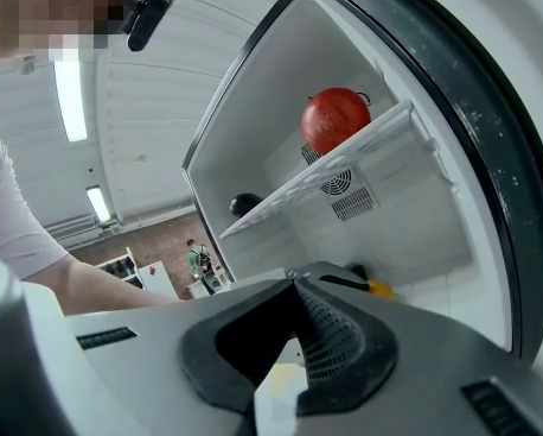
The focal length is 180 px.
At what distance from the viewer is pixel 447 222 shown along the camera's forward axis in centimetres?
22.1

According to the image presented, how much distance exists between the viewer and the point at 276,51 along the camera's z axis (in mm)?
158

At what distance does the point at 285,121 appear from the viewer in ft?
1.06

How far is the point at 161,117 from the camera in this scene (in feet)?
6.14

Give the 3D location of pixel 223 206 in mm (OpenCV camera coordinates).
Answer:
(-103, -24, 381)

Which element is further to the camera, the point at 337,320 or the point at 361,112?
the point at 361,112

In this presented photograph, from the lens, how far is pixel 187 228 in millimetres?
4269

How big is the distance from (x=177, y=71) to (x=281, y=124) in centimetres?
195.0

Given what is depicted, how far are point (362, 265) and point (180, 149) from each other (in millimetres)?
3068

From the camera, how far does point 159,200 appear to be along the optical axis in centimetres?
383.0

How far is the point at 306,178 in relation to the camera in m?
0.19

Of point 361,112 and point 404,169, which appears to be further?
point 404,169

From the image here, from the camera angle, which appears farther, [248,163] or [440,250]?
[248,163]

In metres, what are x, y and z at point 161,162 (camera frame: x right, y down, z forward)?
(-1.842, -0.861, 2.692)

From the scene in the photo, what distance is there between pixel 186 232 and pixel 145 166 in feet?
6.58

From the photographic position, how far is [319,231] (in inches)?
16.47

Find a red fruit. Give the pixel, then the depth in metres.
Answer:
(332, 119), 0.146 metres

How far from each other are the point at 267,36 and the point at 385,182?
0.967 ft
